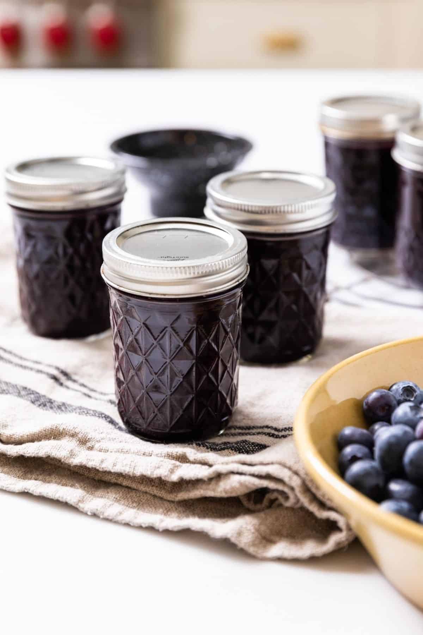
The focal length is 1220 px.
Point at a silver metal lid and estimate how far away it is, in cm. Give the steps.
Location: (173, 258)
Opposite edges: (103, 257), (246, 257)
Apparent size = 246 - 103 = 143 px
True size ~ 6.9 cm
Depth = focal length * true size / apparent size = 1220 * 6.9 / 143 = 58.9 cm
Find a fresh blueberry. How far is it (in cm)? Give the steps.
Location: (392, 447)
Opposite edges: (384, 471), (401, 425)
Apparent size = sqrt((401 - 384)**2 + (471 - 425)**2) = 49 px
True size ~ 2.1 cm
Depth = focal length * true size / apparent size = 1220 * 2.1 / 49 = 52.3 cm
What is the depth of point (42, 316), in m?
0.729
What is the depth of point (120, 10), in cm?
178.3
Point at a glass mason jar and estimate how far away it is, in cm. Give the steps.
Location: (176, 324)
Opposite edges: (173, 219), (177, 441)
Apparent size = sqrt((177 - 173)**2 + (441 - 219)**2) = 222 px
True size ~ 10.8 cm
Depth = focal length * true size / apparent size = 1220 * 10.8 / 222 = 59.4 cm
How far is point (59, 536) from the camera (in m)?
0.561
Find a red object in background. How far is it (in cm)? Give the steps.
Location: (104, 28)
Opposite edges: (97, 4), (110, 51)
Apparent size = sqrt((110 - 97)**2 + (51 - 4)**2) = 49 px
True size ~ 7.2 cm
Depth = focal length * true size / apparent size = 1220 * 7.2 / 49 = 179.3 cm
